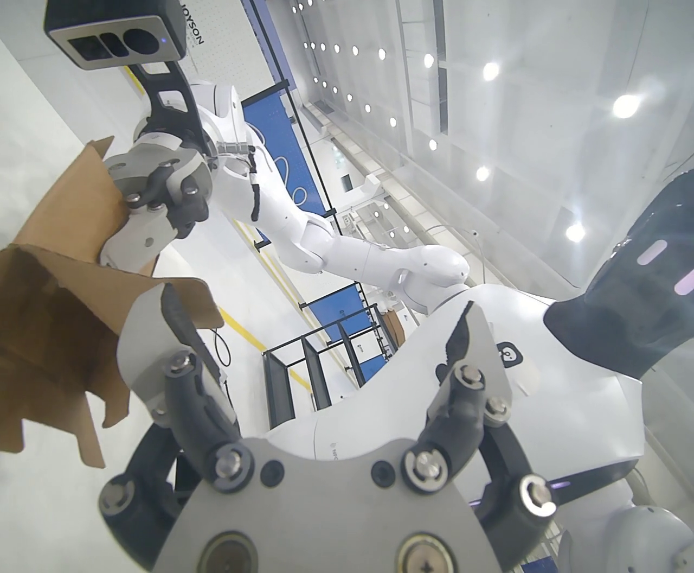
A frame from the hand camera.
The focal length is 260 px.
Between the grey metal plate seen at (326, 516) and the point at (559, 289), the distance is 5.18m.
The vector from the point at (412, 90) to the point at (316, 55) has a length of 2.80m.
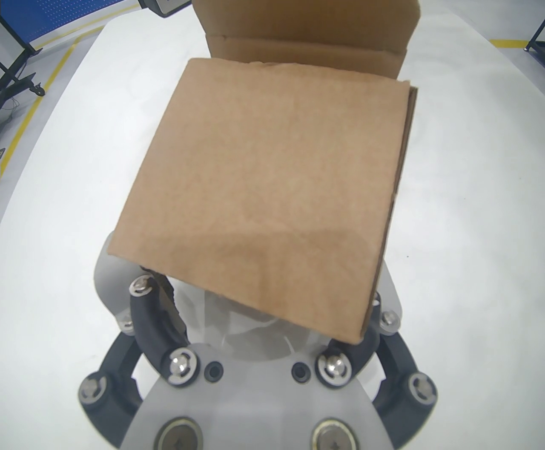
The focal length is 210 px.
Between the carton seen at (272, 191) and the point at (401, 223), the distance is 0.12m.
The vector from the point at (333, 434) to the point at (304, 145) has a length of 0.08m.
